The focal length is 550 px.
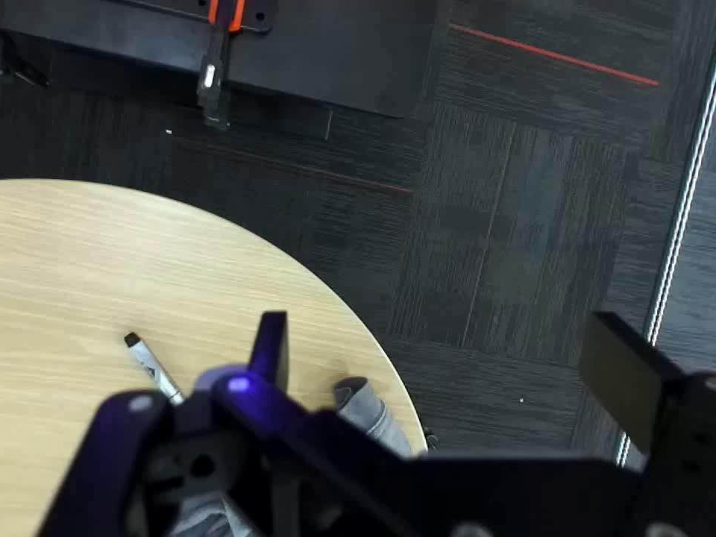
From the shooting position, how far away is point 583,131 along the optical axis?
155.9 cm

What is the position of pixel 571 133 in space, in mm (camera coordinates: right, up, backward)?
(590, 375, -1551)

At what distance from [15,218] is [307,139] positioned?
88.6 centimetres

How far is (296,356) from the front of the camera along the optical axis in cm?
65.0

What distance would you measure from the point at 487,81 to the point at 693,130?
65.4cm

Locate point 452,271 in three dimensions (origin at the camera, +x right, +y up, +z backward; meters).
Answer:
(0.258, -0.007, -1.519)

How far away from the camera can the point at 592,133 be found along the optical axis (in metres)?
1.565

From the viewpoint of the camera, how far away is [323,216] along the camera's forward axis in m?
1.408

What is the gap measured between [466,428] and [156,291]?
1.207 metres

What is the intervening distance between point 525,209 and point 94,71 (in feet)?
3.790

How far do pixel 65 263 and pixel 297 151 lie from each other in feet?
2.816

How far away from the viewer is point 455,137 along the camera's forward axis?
1.471 meters

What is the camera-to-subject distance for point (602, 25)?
1.526m

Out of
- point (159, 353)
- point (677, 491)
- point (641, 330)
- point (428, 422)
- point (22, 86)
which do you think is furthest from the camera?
point (641, 330)

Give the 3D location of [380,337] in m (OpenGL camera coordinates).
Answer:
(0.060, -0.188, -1.490)

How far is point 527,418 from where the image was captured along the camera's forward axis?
5.365 ft

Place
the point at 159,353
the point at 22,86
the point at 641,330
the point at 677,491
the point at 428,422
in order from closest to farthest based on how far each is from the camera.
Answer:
the point at 677,491 → the point at 159,353 → the point at 22,86 → the point at 428,422 → the point at 641,330

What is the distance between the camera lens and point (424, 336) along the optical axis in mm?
1523

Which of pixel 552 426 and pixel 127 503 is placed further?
pixel 552 426

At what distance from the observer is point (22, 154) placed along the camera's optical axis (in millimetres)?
1235

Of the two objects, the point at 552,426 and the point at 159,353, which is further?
the point at 552,426

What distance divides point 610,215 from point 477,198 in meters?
0.413

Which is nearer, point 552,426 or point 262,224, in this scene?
point 262,224
